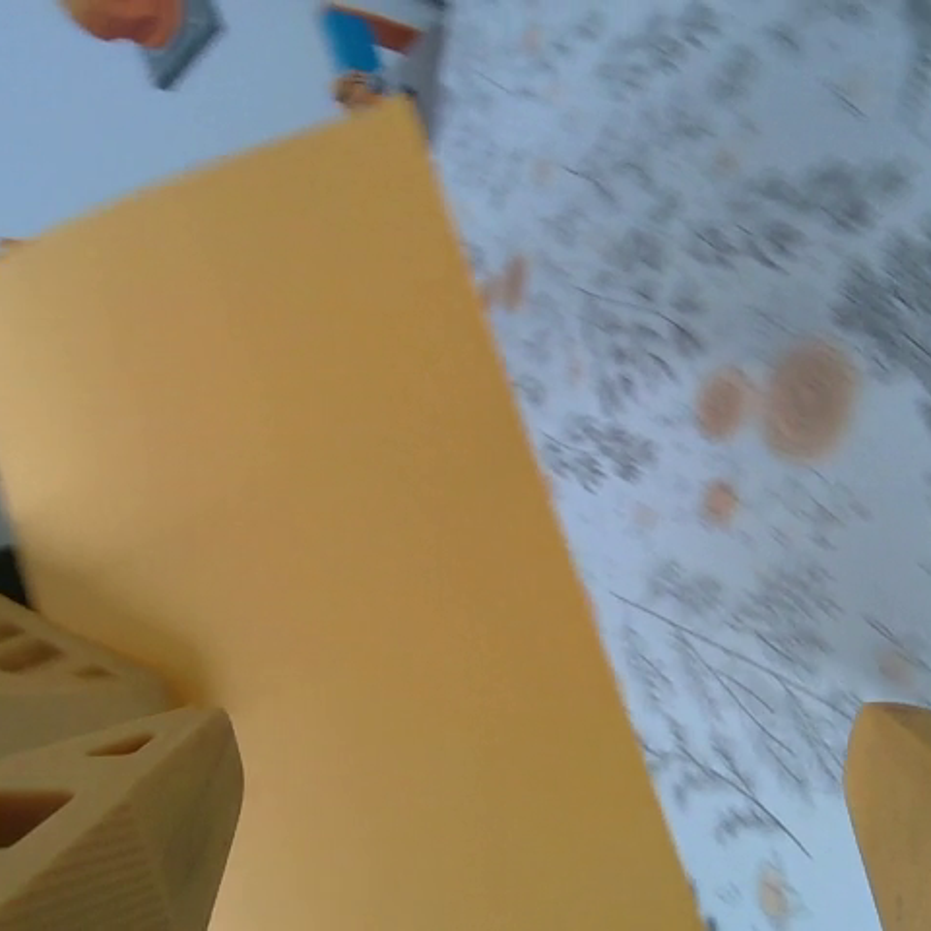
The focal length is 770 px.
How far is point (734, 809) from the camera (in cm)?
26.5
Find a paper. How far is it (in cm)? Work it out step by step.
Pixel: (284, 544)
Endpoints: (138, 658), (551, 512)
Size in pixels = sqrt((551 - 138)^2 + (658 - 512)^2) = 438 px
Real size ≈ 8.3 cm
Depth = focal length * real size / size in pixels = 770 * 8.3 / 438 = 14.6 cm
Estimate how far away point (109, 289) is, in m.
0.142
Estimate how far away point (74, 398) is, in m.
0.144
